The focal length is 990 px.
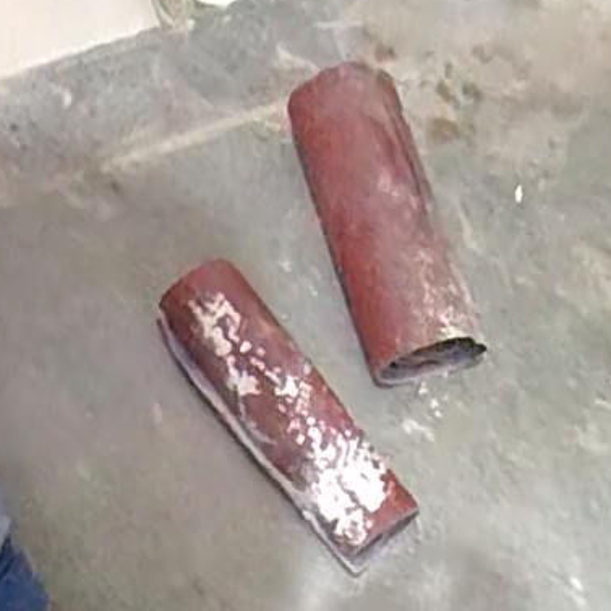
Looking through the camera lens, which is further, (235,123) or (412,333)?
(235,123)

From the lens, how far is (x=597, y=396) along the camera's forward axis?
306 mm

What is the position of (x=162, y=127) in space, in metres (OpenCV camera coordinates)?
(-0.050, -0.062, 0.354)

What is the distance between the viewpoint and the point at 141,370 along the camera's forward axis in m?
0.311

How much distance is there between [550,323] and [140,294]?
13.2cm

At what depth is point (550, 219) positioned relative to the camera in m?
0.329

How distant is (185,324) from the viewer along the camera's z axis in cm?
30.6

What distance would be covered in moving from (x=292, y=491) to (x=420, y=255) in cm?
8.0

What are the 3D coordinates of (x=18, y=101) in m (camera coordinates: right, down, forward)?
(-0.101, -0.072, 0.358)

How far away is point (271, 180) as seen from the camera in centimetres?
34.3

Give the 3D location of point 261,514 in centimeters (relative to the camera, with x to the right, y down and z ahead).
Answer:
(-1.3, 6.3, 29.4)

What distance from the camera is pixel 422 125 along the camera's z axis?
1.154ft

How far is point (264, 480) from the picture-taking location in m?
0.295

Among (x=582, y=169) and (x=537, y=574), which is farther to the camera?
(x=582, y=169)

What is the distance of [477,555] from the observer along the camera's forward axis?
28.8 cm

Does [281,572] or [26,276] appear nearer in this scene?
[281,572]

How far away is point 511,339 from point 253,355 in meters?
0.083

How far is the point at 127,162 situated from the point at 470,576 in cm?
18.0

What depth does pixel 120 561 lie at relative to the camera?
290mm

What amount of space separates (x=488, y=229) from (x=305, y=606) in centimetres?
13.9

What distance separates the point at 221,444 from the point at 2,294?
8.9cm
